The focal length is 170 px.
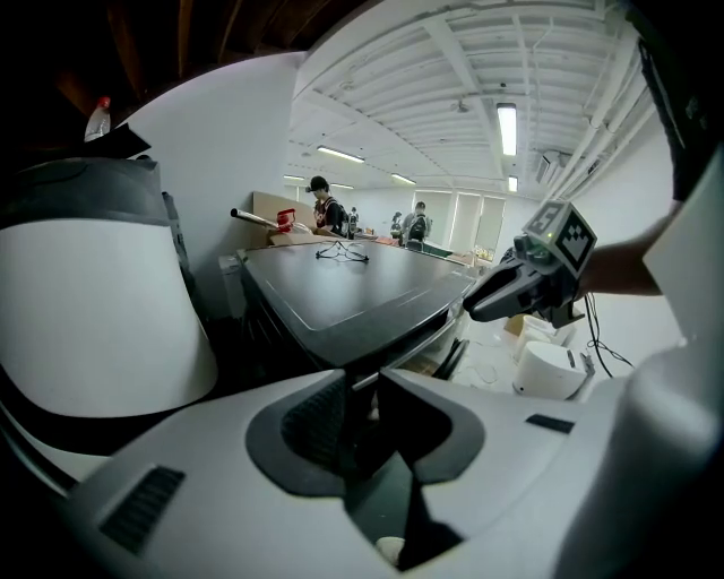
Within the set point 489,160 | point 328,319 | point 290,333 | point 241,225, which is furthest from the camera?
point 489,160

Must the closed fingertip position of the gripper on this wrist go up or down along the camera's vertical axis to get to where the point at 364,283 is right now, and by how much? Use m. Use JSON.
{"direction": "up", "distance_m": 0.061}

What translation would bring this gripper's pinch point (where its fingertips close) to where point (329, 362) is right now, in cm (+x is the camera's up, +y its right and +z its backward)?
(-1.2, -3.5, -3.0)

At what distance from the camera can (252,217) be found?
671 mm

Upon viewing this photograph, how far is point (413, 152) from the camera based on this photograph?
3.20 m

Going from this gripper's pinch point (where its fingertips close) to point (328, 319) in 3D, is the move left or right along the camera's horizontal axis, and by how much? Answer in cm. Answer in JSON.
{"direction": "left", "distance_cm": 4.5}

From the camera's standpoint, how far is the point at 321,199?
2060mm

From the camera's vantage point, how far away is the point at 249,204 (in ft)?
3.71

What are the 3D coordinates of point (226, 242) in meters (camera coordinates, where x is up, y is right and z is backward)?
(0.352, -1.045, -1.101)

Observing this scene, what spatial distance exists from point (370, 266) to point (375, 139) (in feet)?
12.68

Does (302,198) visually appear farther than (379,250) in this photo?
Yes

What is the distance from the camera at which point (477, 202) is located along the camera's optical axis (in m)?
4.84

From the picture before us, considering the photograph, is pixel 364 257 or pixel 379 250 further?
pixel 379 250

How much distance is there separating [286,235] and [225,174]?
85.4 cm

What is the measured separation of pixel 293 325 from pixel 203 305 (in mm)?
1505

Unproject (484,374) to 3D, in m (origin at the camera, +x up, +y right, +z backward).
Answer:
(-0.940, 1.327, -1.472)

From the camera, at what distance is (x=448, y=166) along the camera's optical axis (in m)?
3.62

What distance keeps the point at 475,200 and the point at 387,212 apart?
319.2 centimetres

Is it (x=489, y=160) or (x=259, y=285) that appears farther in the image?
(x=489, y=160)

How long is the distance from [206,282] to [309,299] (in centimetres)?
141.0

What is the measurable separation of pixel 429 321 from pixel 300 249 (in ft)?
1.50

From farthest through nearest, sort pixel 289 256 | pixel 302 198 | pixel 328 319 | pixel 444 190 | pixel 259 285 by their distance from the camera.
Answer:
pixel 302 198 > pixel 444 190 > pixel 289 256 > pixel 259 285 > pixel 328 319

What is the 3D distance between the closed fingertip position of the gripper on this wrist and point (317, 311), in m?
0.11

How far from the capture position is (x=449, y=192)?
5195 mm

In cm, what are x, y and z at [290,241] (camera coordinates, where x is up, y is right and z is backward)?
(21.6, -33.0, -74.4)

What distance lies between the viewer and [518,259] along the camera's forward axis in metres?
0.21

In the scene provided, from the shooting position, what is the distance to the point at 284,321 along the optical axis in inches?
6.96
